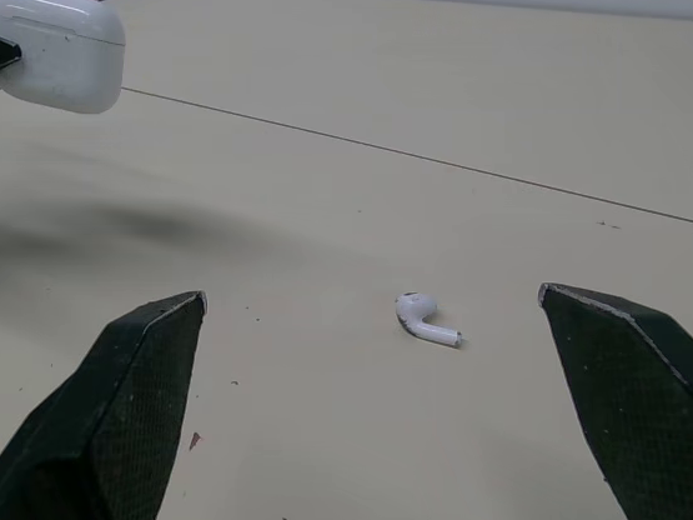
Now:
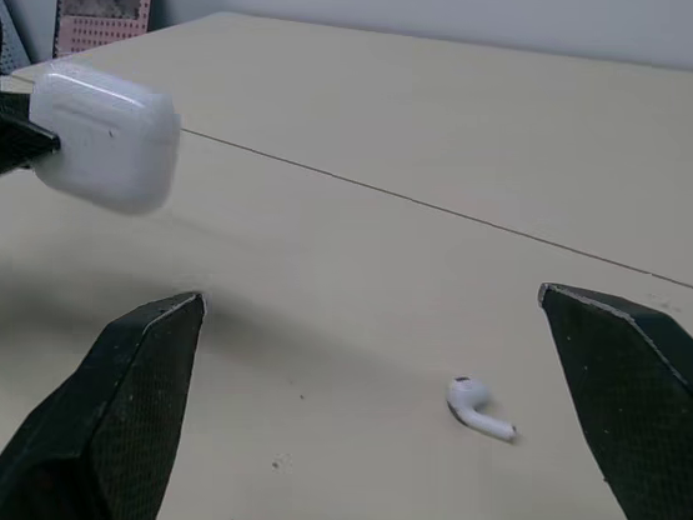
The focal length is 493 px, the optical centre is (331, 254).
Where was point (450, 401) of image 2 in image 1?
[399, 314]
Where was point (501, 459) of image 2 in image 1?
[446, 360]
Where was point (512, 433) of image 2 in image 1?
[458, 339]
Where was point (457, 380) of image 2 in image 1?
[406, 295]
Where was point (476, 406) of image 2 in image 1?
[424, 318]
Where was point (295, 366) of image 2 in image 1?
[249, 295]
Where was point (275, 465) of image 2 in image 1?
[232, 383]
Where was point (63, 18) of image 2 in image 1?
out of view
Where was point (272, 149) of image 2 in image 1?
[228, 104]
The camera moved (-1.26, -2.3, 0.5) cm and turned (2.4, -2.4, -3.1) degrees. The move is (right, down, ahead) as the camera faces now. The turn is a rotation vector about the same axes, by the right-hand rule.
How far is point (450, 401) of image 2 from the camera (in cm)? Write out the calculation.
Same point in image 1: (399, 314)
Lens distortion: small
Without the rotation = (399, 314) rotated by (-2.4, 2.4, 3.1) degrees = (417, 340)
Disparity in y = 340 - 401 = -61 px
Pixels from centre = 340 - 254 = 86 px
Depth = (focal length × move down - pixels from centre × move ahead) / disparity = (493 × (-2.3) - 86 × 0.5) / (-61) = (-1133.9 - 43) / (-61) = -1176.9 / (-61) = 19.3 cm
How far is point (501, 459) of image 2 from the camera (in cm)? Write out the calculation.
Same point in image 1: (446, 360)
Lens distortion: small
Without the rotation = (446, 360) rotated by (-2.4, 2.4, 3.1) degrees = (463, 390)
Disparity in y = 390 - 459 = -69 px
Pixels from centre = 390 - 254 = 136 px
Depth = (focal length × move down - pixels from centre × move ahead) / disparity = (493 × (-2.3) - 136 × 0.5) / (-69) = (-1133.9 - 68) / (-69) = -1201.9 / (-69) = 17.4 cm
